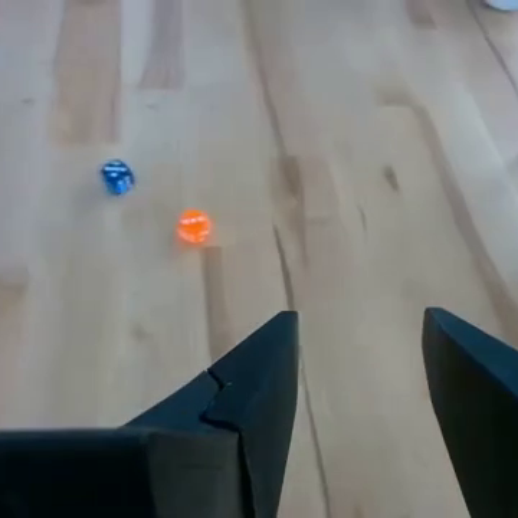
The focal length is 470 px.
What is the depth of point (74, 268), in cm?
24.7
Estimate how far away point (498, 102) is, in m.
0.380
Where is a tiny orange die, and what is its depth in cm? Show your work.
Position in the image: (193, 226)
Edge pixels: (186, 242), (202, 210)
Apparent size = √((202 - 186)² + (242 - 210)²) = 36 px
True size ≈ 2.0 cm
Distance = focal length · true size / apparent size = 470 · 2.0 / 36 = 26.1 cm
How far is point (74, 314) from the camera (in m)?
0.234
